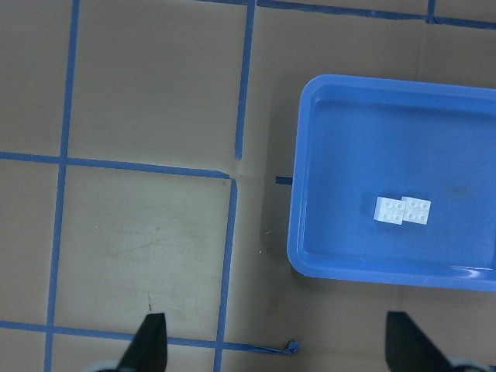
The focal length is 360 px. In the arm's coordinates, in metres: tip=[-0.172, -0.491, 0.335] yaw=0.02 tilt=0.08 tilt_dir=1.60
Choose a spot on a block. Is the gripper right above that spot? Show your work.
Block: at (390, 209)
Where the gripper would land: (259, 221)
Error right in the picture ≈ 0.174 m
Error up in the picture ≈ 0.017 m
Picture right, in the arm's axes = (cos(yaw), sin(yaw)) = (cos(0.02), sin(0.02)) = (1.000, 0.020)
Picture up, in the arm's axes = (-sin(yaw), cos(yaw)) = (-0.020, 1.000)
Move = error right · picture right + error up · picture up = 0.174 · (1.000, 0.020) + 0.017 · (-0.020, 1.000) = (0.174, 0.020) m
Goal = tip + move = (-0.172, -0.491) + (0.174, 0.020) = (0.002, -0.471) m
Distance to move = √(0.174² + 0.020²) = 0.175 m
Lined up (within 0.02 m)? 0.175 ≥ 0.02, so no
